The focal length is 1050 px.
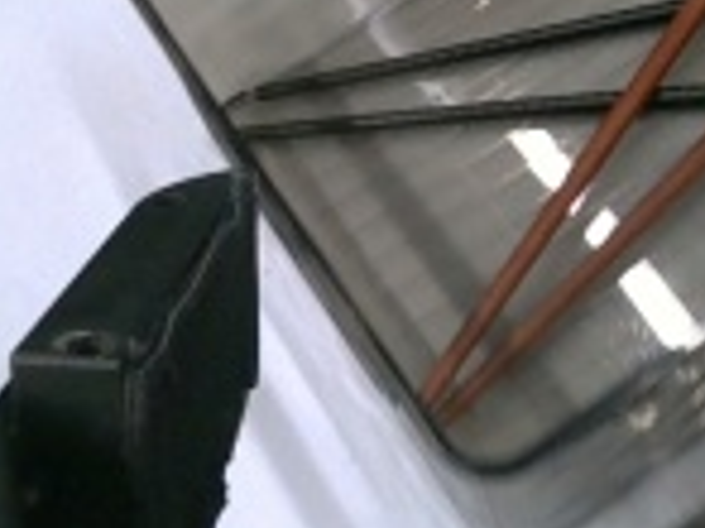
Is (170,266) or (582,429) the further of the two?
(582,429)

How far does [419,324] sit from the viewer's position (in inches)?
10.18

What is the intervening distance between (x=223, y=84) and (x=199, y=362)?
21.8 centimetres

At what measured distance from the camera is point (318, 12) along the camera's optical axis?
291 millimetres

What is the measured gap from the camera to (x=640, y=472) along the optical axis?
0.737ft

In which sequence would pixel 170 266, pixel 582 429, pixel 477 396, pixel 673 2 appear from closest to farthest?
pixel 170 266 → pixel 582 429 → pixel 477 396 → pixel 673 2

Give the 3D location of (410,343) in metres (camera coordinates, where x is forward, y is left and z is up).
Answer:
(0.257, -0.015, -0.019)

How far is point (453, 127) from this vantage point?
280 millimetres

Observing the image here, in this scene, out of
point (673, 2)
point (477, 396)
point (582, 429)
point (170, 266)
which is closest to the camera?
point (170, 266)

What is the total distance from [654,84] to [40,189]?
0.172 metres

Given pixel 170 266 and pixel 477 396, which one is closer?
pixel 170 266

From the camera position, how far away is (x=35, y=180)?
30.3 centimetres

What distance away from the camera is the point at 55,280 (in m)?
0.287

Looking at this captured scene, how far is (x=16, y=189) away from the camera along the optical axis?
11.93 inches

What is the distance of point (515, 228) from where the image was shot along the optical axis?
264 millimetres

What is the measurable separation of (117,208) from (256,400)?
0.235 feet

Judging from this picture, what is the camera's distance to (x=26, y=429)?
0.234 feet

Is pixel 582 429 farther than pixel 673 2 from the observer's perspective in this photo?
No

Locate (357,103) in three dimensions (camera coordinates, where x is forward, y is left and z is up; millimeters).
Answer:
(289, -2, 45)

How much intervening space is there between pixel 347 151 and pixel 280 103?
0.084 feet

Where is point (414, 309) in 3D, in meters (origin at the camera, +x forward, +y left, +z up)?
(0.260, -0.016, -0.011)
